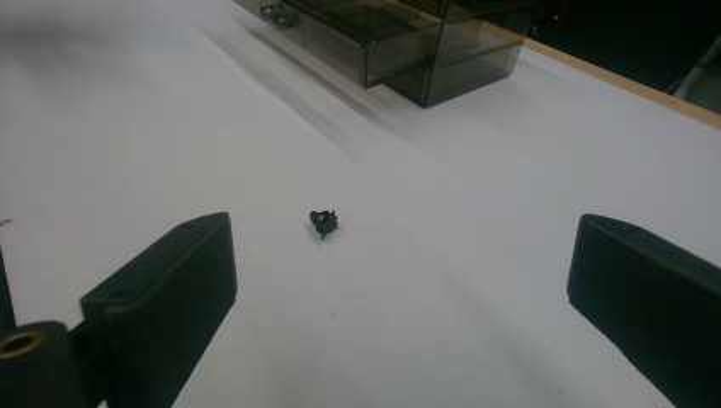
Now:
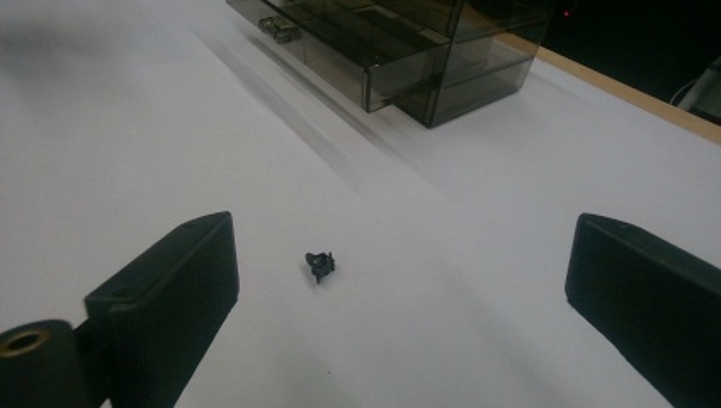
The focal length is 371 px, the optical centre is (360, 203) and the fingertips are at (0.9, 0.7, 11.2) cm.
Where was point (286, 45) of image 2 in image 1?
[286, 30]
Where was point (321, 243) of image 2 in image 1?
[324, 204]
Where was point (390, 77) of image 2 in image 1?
[384, 59]
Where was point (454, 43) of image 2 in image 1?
[446, 23]
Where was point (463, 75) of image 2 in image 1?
[455, 56]
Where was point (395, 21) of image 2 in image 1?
[389, 8]
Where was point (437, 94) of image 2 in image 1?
[431, 73]
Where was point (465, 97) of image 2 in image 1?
[457, 79]
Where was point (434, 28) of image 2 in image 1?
[427, 9]
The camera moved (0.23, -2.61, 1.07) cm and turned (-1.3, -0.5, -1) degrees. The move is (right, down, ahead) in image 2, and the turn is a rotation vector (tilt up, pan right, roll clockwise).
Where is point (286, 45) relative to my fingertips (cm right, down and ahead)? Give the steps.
Same point in image 1: (286, 30)
Lens distortion: small
With the camera's turn undone = (286, 30) rotated by (1.3, 0.5, 1) degrees = (292, 19)
Shift in y = 19 - 45 = -26 px
Pixels from centre = 19 - 203 = -184 px
Depth = (focal length × move down - pixels from centre × move ahead) / shift = (371 × (-2.61) - (-184) × 1.07) / (-26) = (-968.31 - (-196.88)) / (-26) = -771.43 / (-26) = 29.7 cm
Right of the camera ≈ -5.9 cm
Down from the camera ≈ -12.8 cm
From the fingertips = (right, down, depth) - fingertips = (-5.9, -12.8, 29.7) - (0.9, 0.7, 11.2) = (-6.8, -13.5, 18.5) cm
Between the fingers? no
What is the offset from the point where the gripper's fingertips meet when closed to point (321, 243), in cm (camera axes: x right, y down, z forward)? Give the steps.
Same point in image 1: (324, 204)
Lens distortion: small
With the camera's turn undone = (324, 204) rotated by (1.3, 0.5, 1) degrees = (327, 195)
Shift in y = 195 - 243 = -48 px
Pixels from centre = 195 - 203 = -8 px
Depth = (focal length × move down - pixels from centre × move ahead) / shift = (371 × (-2.61) - (-8) × 1.07) / (-48) = (-968.31 - (-8.56)) / (-48) = -959.75 / (-48) = 20.0 cm
Right of the camera = (x - centre x) × depth / focal length = (321 - 360) × 20.0 / 371 = -2.1 cm
Down from the camera = (y - centre y) × depth / focal length = (243 - 203) × 20.0 / 371 = 2.2 cm
From the fingertips = (right, down, depth) - fingertips = (-2.1, 2.2, 20.0) - (0.9, 0.7, 11.2) = (-3.0, 1.5, 8.8) cm
Between the fingers? no
